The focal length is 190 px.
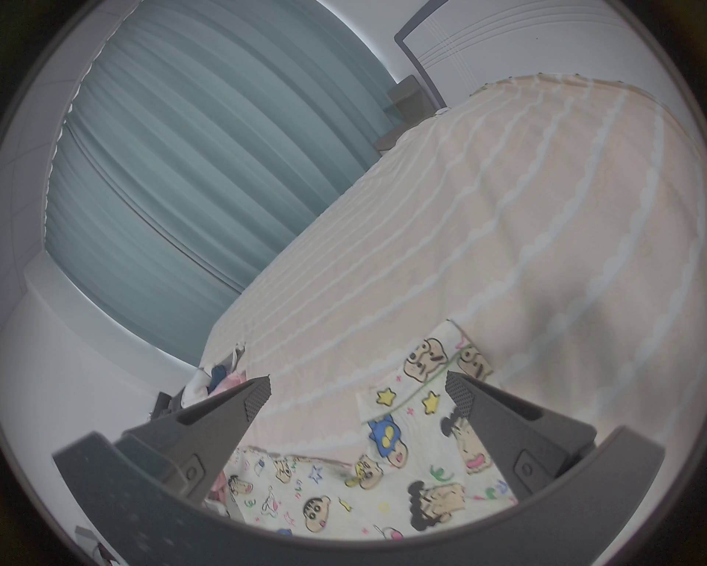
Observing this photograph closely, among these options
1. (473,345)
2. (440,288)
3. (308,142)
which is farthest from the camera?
(308,142)

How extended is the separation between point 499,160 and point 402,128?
1012 millimetres

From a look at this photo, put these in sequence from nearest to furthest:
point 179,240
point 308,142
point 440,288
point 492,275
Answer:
point 492,275 < point 440,288 < point 308,142 < point 179,240

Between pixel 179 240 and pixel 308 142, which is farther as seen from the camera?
pixel 179 240

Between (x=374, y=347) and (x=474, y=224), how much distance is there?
22.0cm

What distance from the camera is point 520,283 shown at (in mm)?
159

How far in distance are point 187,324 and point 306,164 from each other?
70.60 inches

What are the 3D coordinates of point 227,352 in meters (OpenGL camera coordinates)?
(-0.513, -0.283, -0.664)

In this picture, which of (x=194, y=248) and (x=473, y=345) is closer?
(x=473, y=345)

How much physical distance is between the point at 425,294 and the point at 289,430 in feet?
0.983

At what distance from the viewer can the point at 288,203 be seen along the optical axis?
1090 millimetres

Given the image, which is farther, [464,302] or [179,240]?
[179,240]

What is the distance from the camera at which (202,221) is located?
3.321 ft

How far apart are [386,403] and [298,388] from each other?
0.602 ft

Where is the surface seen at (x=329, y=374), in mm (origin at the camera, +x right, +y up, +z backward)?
(-37, -140, -277)

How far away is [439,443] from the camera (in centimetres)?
12.6

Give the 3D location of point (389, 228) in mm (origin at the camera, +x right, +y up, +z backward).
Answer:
(78, 119, -403)

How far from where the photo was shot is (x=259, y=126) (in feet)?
2.604

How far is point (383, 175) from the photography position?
59.1cm

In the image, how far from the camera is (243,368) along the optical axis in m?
0.484

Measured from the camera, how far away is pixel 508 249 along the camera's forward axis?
182mm

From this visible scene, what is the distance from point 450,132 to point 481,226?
10.53 inches

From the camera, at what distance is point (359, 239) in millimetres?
465
